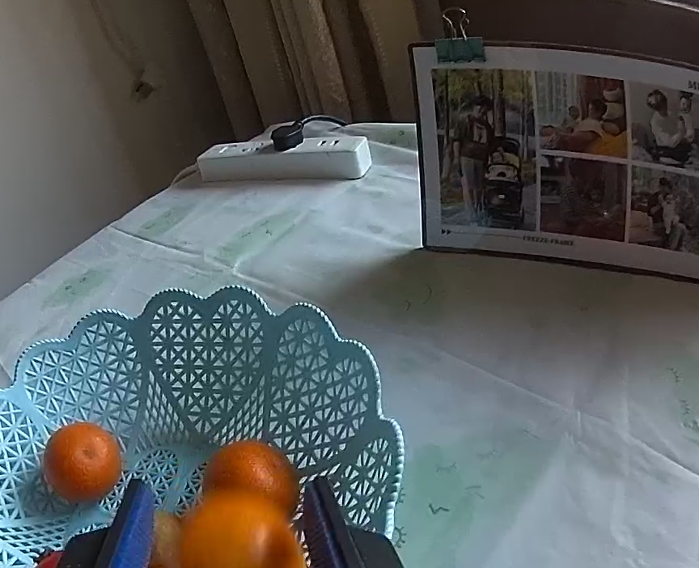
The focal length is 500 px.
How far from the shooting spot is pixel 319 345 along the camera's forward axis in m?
0.211

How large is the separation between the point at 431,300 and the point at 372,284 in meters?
0.042

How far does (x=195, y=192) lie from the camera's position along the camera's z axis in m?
0.505

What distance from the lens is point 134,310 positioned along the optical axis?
34.0 cm

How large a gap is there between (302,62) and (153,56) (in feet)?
0.843

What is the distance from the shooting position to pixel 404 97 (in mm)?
747

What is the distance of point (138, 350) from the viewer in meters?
0.244

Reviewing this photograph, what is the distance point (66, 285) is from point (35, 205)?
0.364m

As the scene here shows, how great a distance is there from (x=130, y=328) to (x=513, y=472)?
0.203m

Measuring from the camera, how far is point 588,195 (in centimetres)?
30.3

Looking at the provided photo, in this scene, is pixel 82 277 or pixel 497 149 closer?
pixel 497 149

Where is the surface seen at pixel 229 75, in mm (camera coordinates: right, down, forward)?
(-187, -367, 794)

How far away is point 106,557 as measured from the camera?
0.071 meters

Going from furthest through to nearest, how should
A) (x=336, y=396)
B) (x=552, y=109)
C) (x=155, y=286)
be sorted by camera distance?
(x=155, y=286), (x=552, y=109), (x=336, y=396)

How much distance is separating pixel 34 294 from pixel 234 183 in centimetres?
23.2

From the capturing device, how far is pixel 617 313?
0.275 metres

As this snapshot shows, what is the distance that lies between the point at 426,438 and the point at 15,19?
2.540ft

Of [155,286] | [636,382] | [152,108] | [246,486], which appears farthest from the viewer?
[152,108]

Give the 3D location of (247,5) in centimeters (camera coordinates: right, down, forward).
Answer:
(-13.6, -46.0, 71.1)

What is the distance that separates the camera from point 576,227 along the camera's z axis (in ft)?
1.022

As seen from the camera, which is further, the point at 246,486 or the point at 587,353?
the point at 587,353

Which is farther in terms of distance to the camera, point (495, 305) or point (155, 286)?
point (155, 286)

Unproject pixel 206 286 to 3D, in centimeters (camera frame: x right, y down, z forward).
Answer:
(-10.2, 0.1, 34.8)
